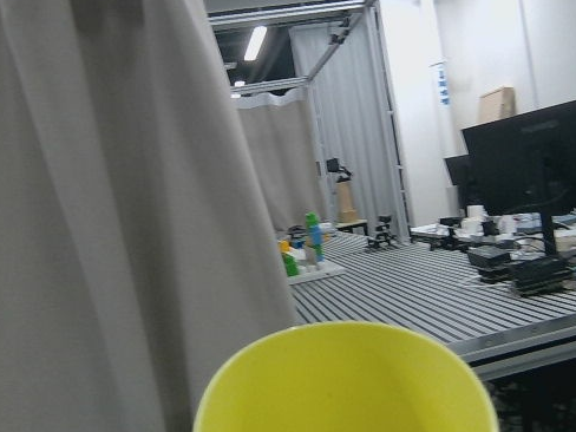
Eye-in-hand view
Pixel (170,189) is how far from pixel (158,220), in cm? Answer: 4.7 centimetres.
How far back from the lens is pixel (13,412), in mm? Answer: 746 millimetres.
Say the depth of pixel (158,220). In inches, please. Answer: 29.8 inches.
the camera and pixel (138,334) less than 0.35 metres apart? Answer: No.
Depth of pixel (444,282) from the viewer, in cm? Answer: 125.5 centimetres.
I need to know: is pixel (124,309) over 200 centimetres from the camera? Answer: No.
